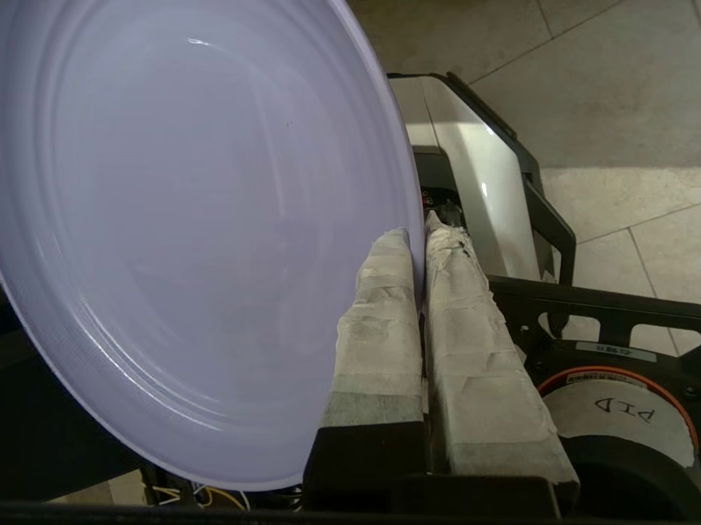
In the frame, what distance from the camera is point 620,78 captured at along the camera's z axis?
0.684 meters

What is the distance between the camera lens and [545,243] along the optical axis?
2.048ft

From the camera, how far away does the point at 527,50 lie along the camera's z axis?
2.413 ft

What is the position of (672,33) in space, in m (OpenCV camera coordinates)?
(0.460, -0.328, 0.638)

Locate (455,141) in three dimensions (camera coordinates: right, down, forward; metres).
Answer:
(0.138, -0.160, 0.609)

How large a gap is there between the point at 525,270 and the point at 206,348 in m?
0.506

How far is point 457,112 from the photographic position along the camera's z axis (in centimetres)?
59.4

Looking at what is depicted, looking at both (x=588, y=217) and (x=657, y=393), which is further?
(x=588, y=217)

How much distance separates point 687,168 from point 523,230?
309mm

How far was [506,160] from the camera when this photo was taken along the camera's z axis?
58.8 cm

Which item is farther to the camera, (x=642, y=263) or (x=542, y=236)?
(x=642, y=263)

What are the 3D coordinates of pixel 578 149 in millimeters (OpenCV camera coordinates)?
(372, -185, 739)

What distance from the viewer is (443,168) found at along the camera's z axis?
0.621 metres

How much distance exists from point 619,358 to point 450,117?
432mm

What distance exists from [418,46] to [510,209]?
0.391 meters

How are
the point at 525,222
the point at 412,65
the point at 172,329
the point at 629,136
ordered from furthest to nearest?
the point at 412,65 > the point at 629,136 > the point at 525,222 > the point at 172,329

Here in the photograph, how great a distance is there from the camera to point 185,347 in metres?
0.212

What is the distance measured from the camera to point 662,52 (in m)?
0.650

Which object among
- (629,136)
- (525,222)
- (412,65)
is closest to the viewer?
(525,222)

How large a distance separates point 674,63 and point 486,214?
1.199ft

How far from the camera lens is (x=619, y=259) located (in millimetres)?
758

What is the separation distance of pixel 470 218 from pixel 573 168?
25.8cm

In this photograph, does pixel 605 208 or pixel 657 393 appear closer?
pixel 657 393
